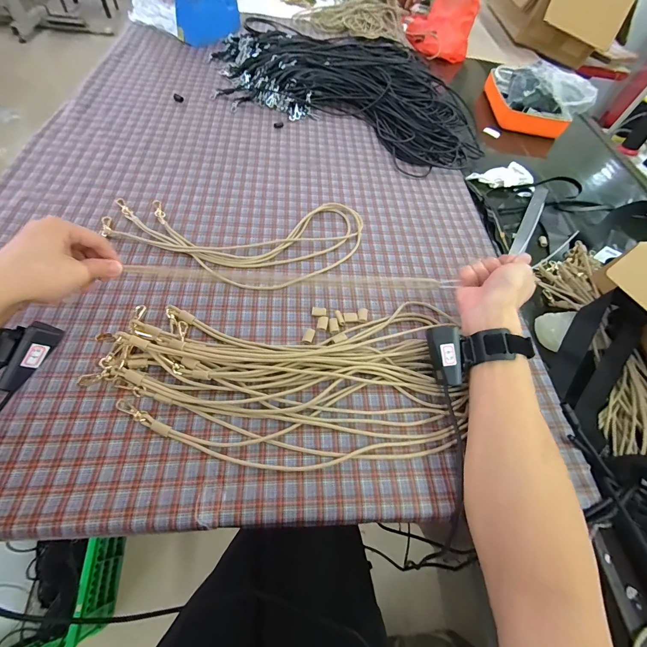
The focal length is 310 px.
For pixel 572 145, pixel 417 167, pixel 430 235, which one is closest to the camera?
pixel 430 235

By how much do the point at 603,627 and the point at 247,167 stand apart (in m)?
0.74

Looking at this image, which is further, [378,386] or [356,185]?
[356,185]

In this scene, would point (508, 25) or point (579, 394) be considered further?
point (508, 25)

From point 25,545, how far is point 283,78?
48.14 inches

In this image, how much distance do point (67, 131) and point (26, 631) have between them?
1048mm

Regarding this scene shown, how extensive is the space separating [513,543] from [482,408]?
120 mm

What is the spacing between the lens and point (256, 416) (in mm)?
359

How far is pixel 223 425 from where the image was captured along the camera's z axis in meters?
0.35

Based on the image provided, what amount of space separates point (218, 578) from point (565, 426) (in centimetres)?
51.5

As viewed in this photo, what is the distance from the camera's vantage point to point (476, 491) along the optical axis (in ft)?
1.03

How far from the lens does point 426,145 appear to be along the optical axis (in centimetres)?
68.8

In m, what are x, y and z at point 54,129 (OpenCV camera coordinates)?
(-0.516, -0.372, 0.596)

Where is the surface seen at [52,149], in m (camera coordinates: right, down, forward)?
(-0.489, -0.314, 0.561)

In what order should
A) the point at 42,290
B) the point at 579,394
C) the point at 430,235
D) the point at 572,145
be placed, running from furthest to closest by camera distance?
the point at 572,145 → the point at 430,235 → the point at 579,394 → the point at 42,290

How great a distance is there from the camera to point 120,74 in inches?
28.62

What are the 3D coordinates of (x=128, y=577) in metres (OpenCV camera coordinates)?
(-0.532, 0.693, 0.849)

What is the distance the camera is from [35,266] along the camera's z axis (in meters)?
0.31

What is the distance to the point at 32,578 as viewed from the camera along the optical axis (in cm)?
70.1

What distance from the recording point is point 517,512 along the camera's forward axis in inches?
10.94

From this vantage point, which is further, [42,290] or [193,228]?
[193,228]

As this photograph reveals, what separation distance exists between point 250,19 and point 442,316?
3.716 ft

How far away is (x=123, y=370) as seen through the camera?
35.3 centimetres
